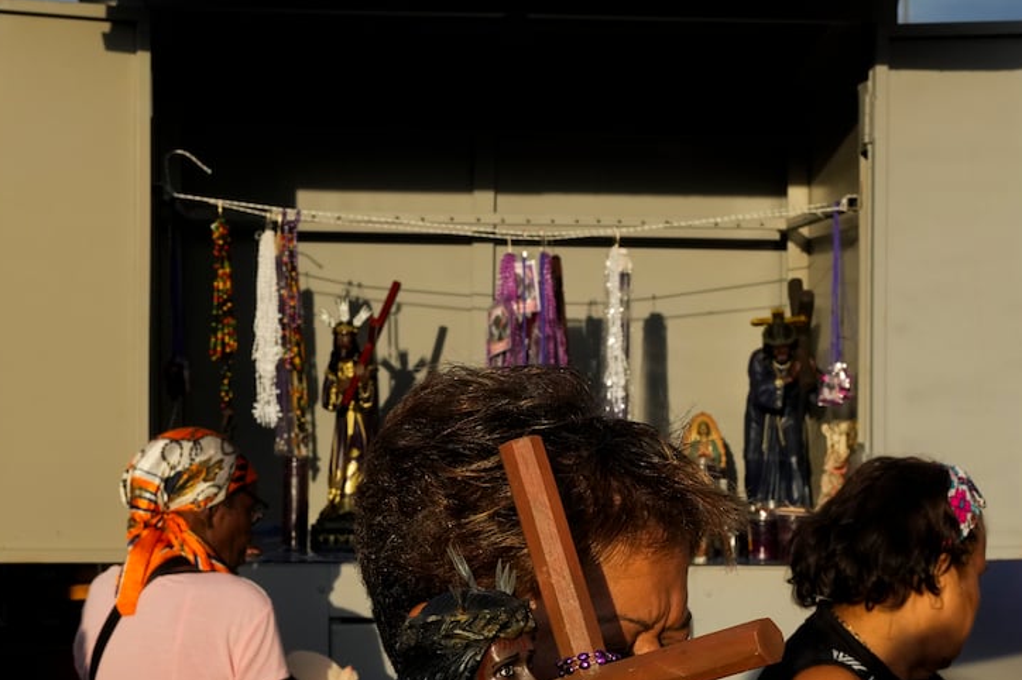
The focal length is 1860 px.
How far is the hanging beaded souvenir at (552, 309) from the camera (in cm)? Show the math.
Edges: (549, 252), (554, 365)
Real span: about 39.9 cm
Span in the image = sqrt((554 - 549)^2 + (365 - 252)^2) = 113 px
Distance = focal length * real span / span in the image = 1860 * 39.9 / 113 = 656.8 cm
